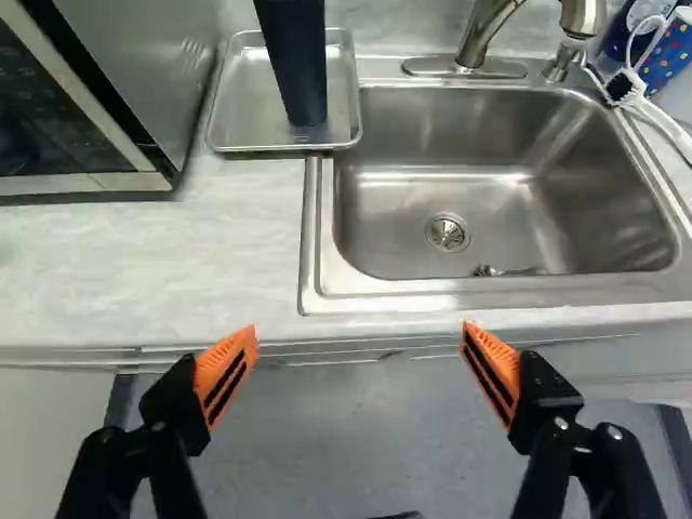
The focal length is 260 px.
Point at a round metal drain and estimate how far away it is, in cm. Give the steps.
Pixel: (447, 233)
Edges: (425, 233), (468, 233)
Size in the image = 468 - 425 = 43 px
Physical size ≈ 10.0 cm
Depth = focal length × physical size / size in the image = 260 × 10.0 / 43 = 60.5 cm
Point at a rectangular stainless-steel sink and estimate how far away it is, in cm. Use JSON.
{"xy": [394, 161], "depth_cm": 63.7}
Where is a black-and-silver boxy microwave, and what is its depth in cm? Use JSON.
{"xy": [161, 65], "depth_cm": 31.8}
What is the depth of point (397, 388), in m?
1.084
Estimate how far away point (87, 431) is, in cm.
84.3
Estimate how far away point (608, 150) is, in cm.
46.9
